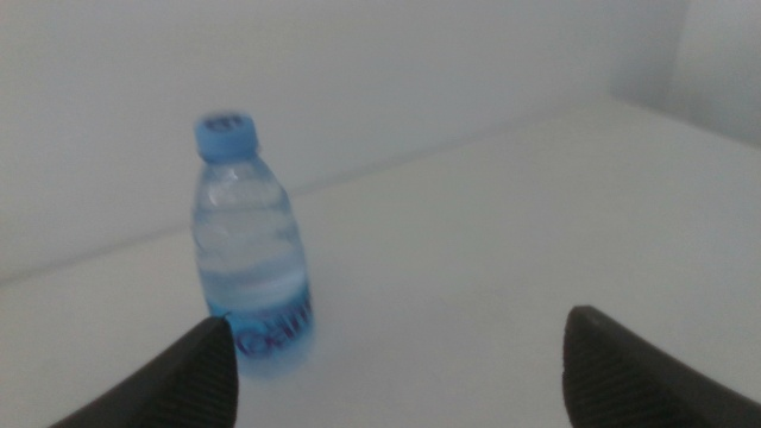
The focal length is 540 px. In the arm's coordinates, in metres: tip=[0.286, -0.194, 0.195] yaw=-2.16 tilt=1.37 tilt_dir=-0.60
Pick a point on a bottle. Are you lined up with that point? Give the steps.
Bottle: at (252, 295)
Where the gripper would land if it went straight down: below the picture
Error right in the picture: about -0.076 m
Error up in the picture: about 0.156 m
Picture right, in the arm's axes = (cos(yaw), sin(yaw)) = (cos(-2.16), sin(-2.16)) = (-0.556, -0.831)
Picture up, in the arm's axes = (-sin(yaw), cos(yaw)) = (0.831, -0.556)
Move = error right * picture right + error up * picture up = -0.076 * (-0.556, -0.831) + 0.156 * (0.831, -0.556) = (0.172, -0.024) m
New position = tip + move = (0.286, -0.194) + (0.172, -0.024) = (0.458, -0.218) m
Length of the move = sqrt(0.172^2 + (-0.024)^2) = 0.174 m
Lined up (within 0.02 m)? 0.174 >= 0.02, so no
